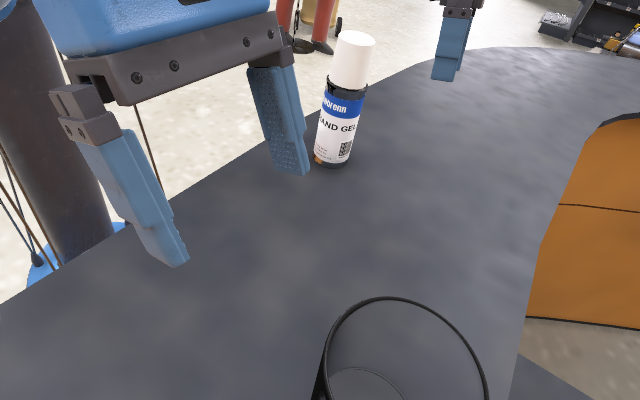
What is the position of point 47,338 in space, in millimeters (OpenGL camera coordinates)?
(-181, -92, -240)

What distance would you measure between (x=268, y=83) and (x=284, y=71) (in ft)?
0.046

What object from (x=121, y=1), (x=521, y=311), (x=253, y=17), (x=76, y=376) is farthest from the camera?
(x=521, y=311)

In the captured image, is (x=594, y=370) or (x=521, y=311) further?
(x=594, y=370)

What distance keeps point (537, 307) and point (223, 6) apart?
1.802 metres

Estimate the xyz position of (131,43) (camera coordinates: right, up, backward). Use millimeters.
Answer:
(-75, 62, -143)

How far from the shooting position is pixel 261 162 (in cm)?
41.3

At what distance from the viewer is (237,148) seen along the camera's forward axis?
86.22 inches

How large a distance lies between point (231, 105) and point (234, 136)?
1.257 ft

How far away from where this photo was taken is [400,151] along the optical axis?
47.8 cm

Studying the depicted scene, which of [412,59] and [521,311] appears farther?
[412,59]

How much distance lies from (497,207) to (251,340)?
1.046 feet

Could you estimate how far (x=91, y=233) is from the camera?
1.058m

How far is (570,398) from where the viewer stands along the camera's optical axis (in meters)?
0.447

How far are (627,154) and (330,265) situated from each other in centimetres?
111.2

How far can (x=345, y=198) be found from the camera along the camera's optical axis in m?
0.392

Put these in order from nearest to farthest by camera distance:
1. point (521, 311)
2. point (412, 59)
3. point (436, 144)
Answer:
point (521, 311)
point (436, 144)
point (412, 59)

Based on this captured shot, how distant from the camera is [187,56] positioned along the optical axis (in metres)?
0.161

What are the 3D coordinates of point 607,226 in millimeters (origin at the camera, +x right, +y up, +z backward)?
(968, -89, -1215)

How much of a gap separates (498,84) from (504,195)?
372 mm

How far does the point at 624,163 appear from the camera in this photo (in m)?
1.033

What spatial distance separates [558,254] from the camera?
51.82 inches

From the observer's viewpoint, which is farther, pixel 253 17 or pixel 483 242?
pixel 483 242
